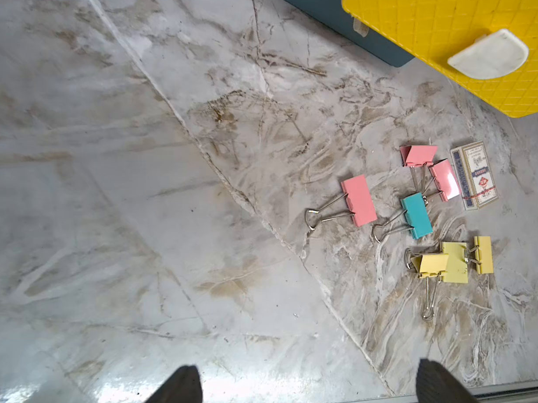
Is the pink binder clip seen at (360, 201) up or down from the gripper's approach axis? Down.
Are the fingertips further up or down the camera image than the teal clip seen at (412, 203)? Down.
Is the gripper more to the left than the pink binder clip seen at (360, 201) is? Yes.
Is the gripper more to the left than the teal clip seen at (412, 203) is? Yes.
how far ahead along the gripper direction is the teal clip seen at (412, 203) Approximately 27 centimeters.
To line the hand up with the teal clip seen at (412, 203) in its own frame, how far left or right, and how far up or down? Right 13 centimeters, then down 7 centimeters.
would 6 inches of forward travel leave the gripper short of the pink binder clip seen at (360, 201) Yes.
